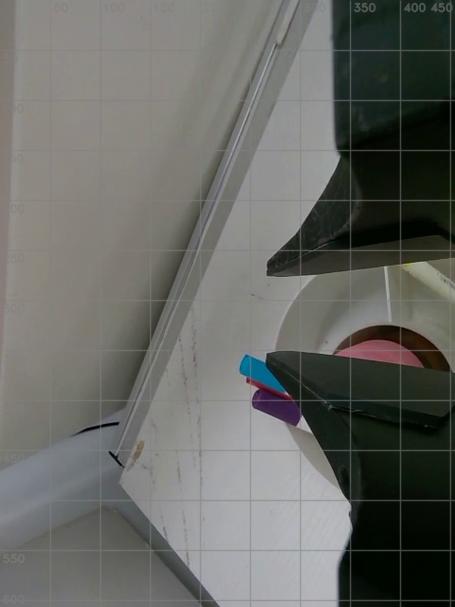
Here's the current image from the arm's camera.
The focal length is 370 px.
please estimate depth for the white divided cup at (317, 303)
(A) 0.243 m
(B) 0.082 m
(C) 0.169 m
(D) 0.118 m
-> A
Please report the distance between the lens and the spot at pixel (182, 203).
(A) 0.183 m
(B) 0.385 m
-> B
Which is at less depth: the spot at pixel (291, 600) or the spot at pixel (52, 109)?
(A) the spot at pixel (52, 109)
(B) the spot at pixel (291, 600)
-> A
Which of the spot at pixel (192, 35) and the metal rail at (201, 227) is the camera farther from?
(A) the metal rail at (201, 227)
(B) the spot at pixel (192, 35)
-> A
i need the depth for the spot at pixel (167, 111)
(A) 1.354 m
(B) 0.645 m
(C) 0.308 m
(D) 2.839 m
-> C
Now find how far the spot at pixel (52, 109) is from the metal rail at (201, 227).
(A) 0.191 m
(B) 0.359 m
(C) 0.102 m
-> A
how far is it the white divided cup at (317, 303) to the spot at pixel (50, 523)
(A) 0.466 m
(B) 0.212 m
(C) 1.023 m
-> A
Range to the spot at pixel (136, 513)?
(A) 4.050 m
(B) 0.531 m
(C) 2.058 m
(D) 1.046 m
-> B
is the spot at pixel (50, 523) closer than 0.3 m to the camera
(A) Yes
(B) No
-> B
